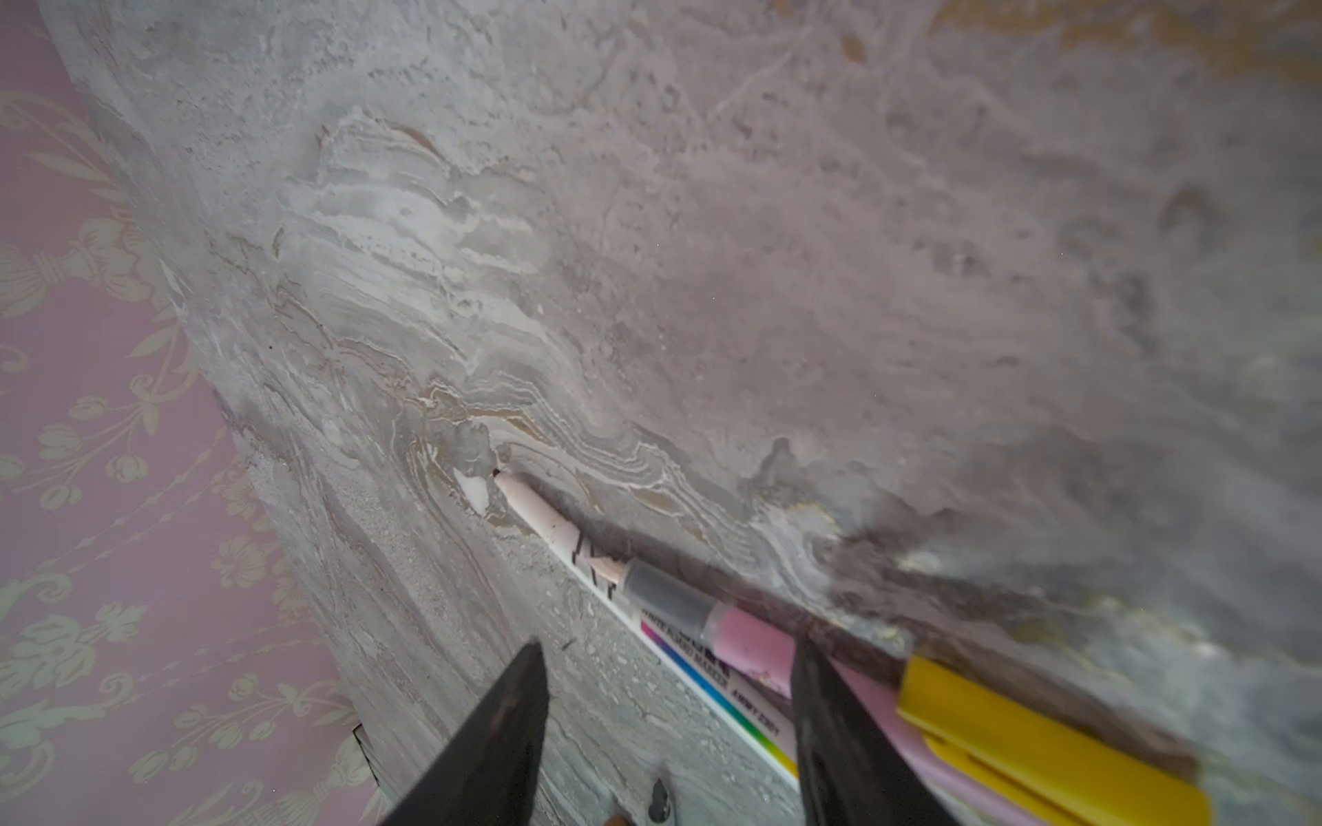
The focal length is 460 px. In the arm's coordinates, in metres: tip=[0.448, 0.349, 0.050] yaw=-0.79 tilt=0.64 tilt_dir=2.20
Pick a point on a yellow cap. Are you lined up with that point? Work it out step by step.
Yellow cap: pixel (1037, 744)
Going straight down, the gripper lands at: (730, 577)
Offset right in the picture ≈ 0.062 m
Offset up in the picture ≈ 0.001 m
Picture right, in the arm's axes = (cos(yaw), sin(yaw)) = (cos(-0.79), sin(-0.79)) = (0.704, -0.710)
Picture up, in the arm's axes = (-sin(yaw), cos(yaw)) = (0.710, 0.704)
Move = offset right × picture right + offset up × picture up = 0.062 × (0.704, -0.710) + 0.001 × (0.710, 0.704) = (0.044, -0.043) m
Goal = tip + move = (0.448, 0.349) + (0.044, -0.043) = (0.492, 0.306) m
Distance to move = √(0.044² + (-0.043)²) = 0.062 m
Lined up (within 0.02 m)? 0.062 ≥ 0.02, so no
